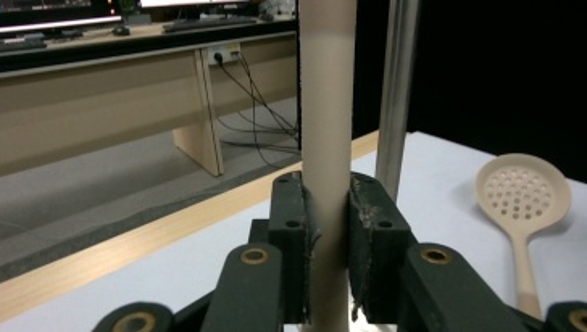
<question>Estimate how far the pale handle near (x=326, y=103) lies from pixel (x=510, y=182) in the physical scene.</question>
<answer>43.2 cm</answer>
<question>Estimate how far pixel (x=292, y=42) lies from pixel (x=28, y=247) in the physical scene.</question>
<answer>142.9 cm</answer>
<question>Estimate how far pixel (x=342, y=298) lies from pixel (x=79, y=107) in the physical scene.</question>
<answer>145.1 cm</answer>
<question>Estimate how far pixel (x=447, y=181) lies from pixel (x=110, y=289) in the physical scene.</question>
<answer>44.7 cm</answer>
<question>Of the pale handle near (x=326, y=103) and pixel (x=292, y=42), which one is farther from the camera?</question>
<answer>pixel (x=292, y=42)</answer>
